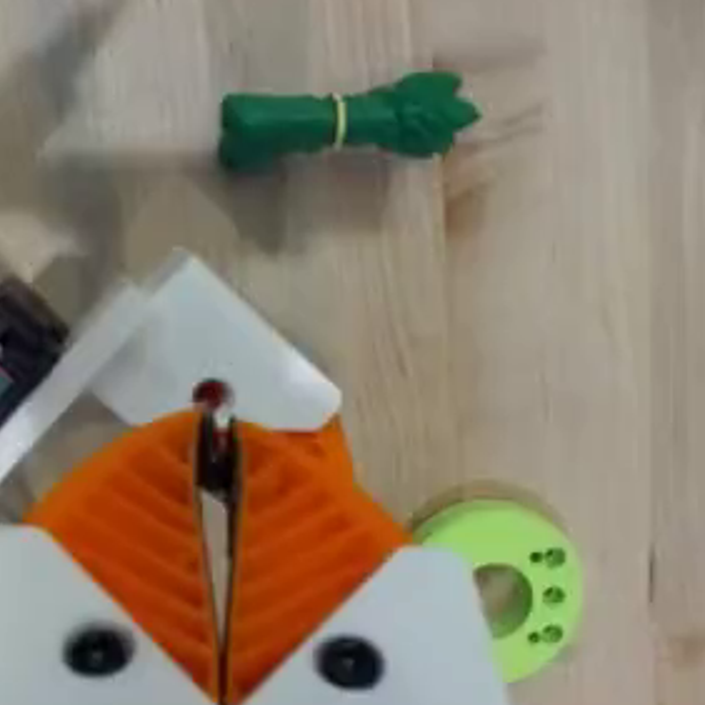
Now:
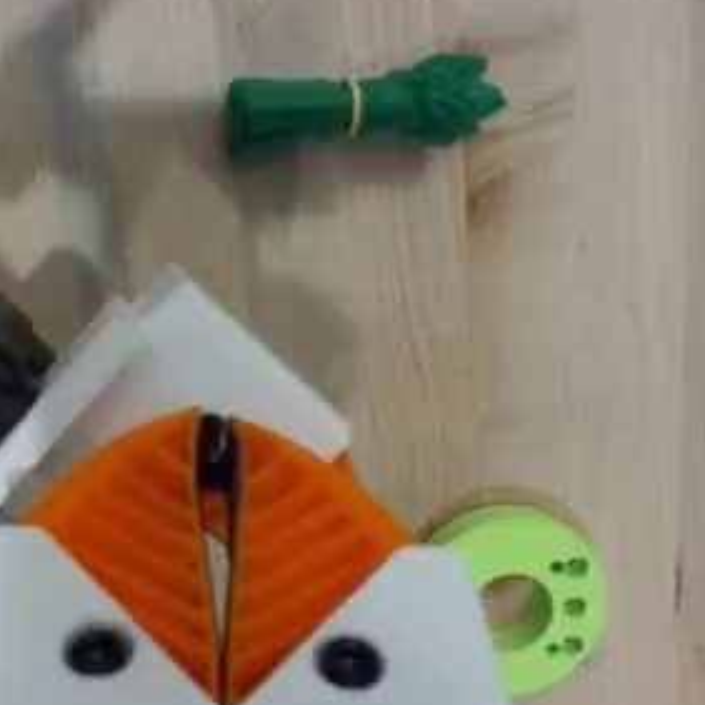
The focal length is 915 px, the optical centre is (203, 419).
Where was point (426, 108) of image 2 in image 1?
[405, 122]
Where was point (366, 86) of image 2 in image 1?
[349, 101]
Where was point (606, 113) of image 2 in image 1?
[572, 128]
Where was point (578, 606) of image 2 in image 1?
[557, 595]
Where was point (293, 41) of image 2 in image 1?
[282, 61]
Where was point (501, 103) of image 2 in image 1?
[475, 117]
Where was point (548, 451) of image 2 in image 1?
[526, 447]
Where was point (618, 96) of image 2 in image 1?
[583, 112]
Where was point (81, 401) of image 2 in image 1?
[98, 361]
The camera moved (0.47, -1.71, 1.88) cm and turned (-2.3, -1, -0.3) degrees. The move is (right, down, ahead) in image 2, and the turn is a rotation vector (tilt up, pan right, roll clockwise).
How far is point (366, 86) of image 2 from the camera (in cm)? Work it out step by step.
In image 1: (349, 101)
Lens distortion: small
With the camera's turn undone = (349, 101) rotated by (2.3, 1, 0.3) degrees = (370, 59)
Parallax in y = 59 - 86 = -27 px
Pixels from centre = 59 - 419 = -360 px
Depth = (focal length · move down - pixels from centre · move ahead) / parallax = (915 · (-1.71) - (-360) · 1.88) / (-27) = (-1564.65 - (-676.8)) / (-27) = -887.85 / (-27) = 32.9 cm
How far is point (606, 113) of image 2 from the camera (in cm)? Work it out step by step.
In image 1: (572, 128)
Lens distortion: small
With the camera's turn undone = (572, 128) rotated by (2.3, 1, 0.3) degrees = (598, 87)
Parallax in y = 87 - 113 = -26 px
Pixels from centre = 87 - 419 = -332 px
Depth = (focal length · move down - pixels from centre · move ahead) / parallax = (915 · (-1.71) - (-332) · 1.88) / (-26) = (-1564.65 - (-624.16)) / (-26) = -940.49 / (-26) = 36.2 cm
